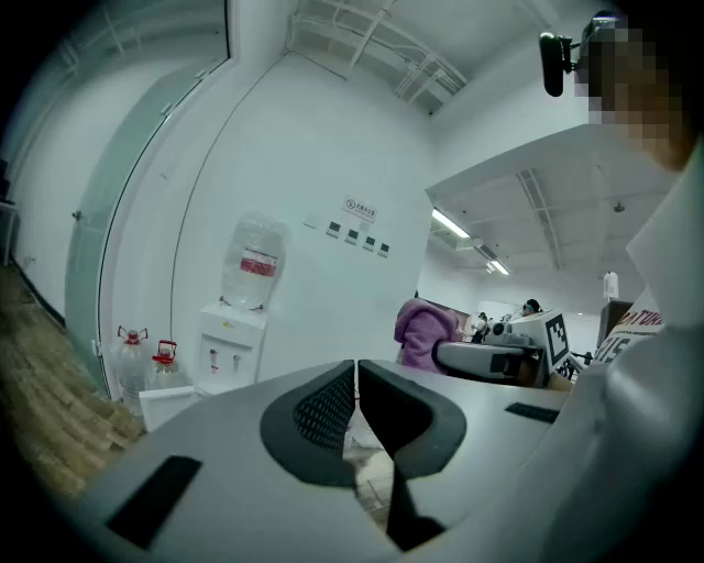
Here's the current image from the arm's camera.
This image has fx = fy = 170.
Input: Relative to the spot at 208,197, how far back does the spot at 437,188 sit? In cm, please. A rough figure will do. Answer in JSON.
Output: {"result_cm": 52}
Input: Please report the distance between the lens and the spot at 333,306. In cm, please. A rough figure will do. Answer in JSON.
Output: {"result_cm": 106}
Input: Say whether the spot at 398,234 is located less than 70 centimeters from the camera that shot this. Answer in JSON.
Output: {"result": false}
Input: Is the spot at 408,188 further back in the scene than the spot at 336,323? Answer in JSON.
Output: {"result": true}
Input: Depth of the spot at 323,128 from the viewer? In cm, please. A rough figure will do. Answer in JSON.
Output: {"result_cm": 96}
